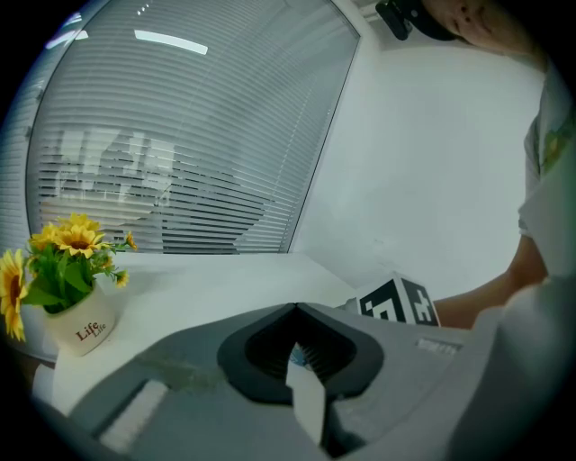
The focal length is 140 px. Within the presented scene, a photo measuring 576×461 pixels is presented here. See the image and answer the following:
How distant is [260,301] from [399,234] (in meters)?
0.516

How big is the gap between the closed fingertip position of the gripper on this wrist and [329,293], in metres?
0.363

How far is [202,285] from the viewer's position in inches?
11.12

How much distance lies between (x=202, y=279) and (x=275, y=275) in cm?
22.0

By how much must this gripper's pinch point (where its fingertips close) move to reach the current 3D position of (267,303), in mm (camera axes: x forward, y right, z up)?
(189, -60, -121)

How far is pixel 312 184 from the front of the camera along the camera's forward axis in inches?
23.76

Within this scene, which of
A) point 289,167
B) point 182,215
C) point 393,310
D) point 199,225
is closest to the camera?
point 393,310

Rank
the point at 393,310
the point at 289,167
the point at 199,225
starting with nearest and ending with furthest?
the point at 393,310
the point at 199,225
the point at 289,167

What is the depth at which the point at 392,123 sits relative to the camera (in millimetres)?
393

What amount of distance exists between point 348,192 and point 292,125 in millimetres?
355

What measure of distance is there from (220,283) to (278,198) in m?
0.381

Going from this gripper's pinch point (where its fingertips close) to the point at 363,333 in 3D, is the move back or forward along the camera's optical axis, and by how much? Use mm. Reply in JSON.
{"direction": "back", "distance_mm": 61}

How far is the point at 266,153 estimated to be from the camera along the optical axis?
449mm

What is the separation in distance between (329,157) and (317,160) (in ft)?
0.226

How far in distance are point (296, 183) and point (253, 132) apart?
0.265 meters

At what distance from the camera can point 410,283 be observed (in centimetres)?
10.7

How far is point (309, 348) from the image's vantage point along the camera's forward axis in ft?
0.258

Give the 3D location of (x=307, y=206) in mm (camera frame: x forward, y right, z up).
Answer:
(640, 85, 116)

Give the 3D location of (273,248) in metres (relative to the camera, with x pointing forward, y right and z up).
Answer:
(0.626, -0.077, -0.081)

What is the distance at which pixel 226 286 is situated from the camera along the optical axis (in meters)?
0.310

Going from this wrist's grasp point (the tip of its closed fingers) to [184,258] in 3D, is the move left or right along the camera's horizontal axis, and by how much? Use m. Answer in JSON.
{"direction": "left", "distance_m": 0.329}

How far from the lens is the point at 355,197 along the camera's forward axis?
0.522m

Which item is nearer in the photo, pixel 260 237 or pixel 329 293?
pixel 329 293

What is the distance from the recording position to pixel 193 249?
0.408 m

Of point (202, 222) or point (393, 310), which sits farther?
point (202, 222)

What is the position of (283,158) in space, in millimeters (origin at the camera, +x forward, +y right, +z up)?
(491, -26, 284)

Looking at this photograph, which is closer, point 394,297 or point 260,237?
point 394,297
